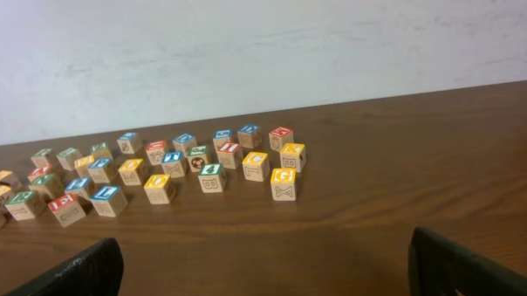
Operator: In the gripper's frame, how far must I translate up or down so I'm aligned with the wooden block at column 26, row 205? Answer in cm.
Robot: down 15.8 centimetres
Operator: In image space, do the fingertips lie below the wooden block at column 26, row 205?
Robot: yes
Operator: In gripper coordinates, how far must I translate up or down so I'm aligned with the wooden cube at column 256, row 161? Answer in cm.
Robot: down 10.1 centimetres
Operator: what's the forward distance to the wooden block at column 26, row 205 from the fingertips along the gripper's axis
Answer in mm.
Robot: 258 millimetres
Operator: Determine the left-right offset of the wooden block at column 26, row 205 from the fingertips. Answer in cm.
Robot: left 33.1 centimetres
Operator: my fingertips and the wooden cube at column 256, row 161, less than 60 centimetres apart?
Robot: yes
